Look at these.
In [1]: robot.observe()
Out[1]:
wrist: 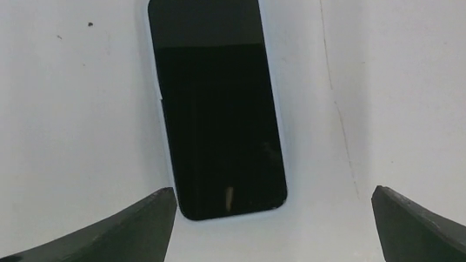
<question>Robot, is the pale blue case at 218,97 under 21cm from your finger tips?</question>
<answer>yes</answer>
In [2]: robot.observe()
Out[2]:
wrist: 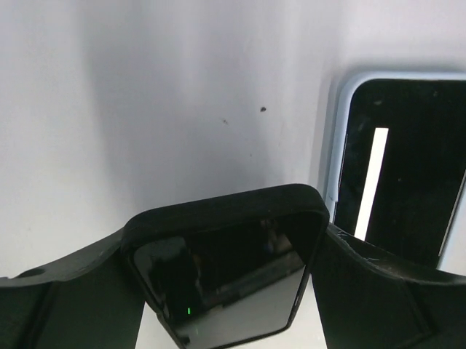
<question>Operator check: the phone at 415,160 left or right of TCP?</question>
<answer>right</answer>
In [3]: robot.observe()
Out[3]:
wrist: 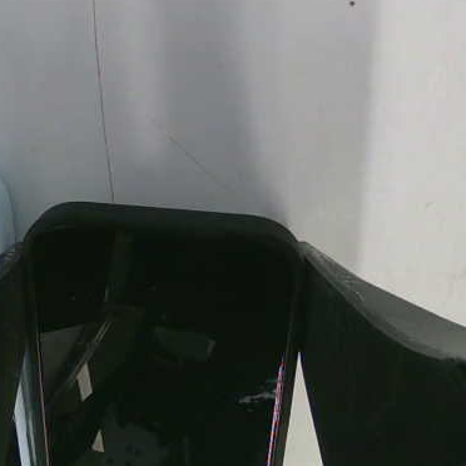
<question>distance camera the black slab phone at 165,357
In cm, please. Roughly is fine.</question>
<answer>around 14cm</answer>
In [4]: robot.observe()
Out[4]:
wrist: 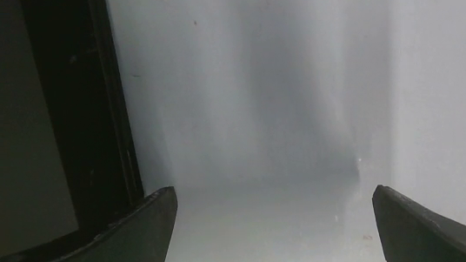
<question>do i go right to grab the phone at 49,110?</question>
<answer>no</answer>
